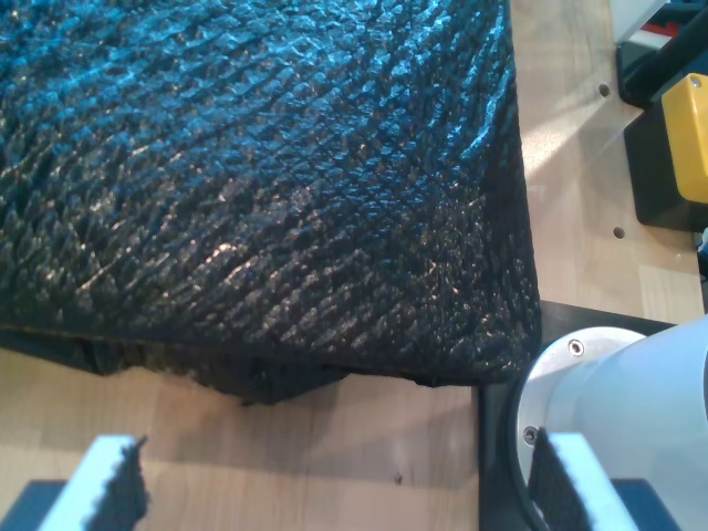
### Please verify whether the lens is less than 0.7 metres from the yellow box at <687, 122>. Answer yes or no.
Yes

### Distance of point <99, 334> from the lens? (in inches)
8.5 inches

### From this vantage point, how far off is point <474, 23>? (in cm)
30.3 centimetres

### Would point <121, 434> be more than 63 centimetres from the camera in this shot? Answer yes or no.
No

